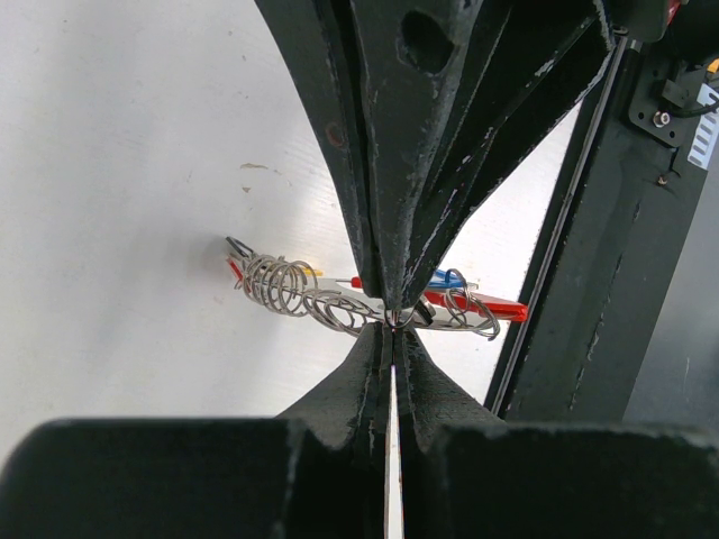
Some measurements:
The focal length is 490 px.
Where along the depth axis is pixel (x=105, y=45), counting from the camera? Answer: Approximately 0.310 metres
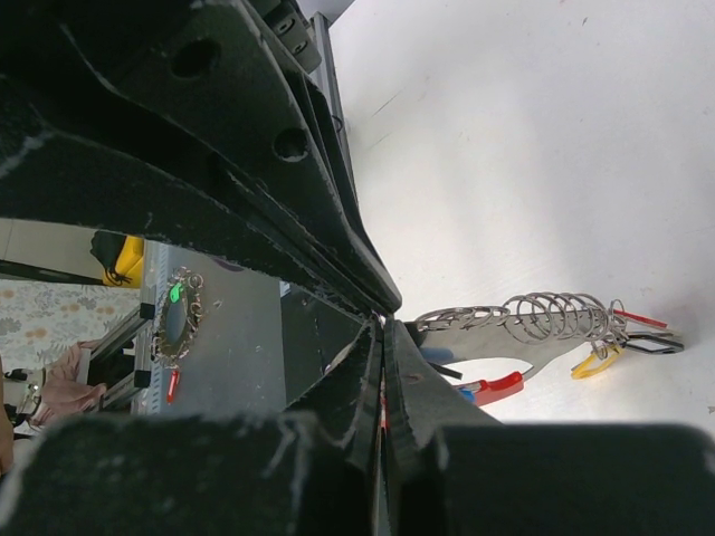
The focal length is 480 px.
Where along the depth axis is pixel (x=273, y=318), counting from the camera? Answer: Approximately 0.603 metres
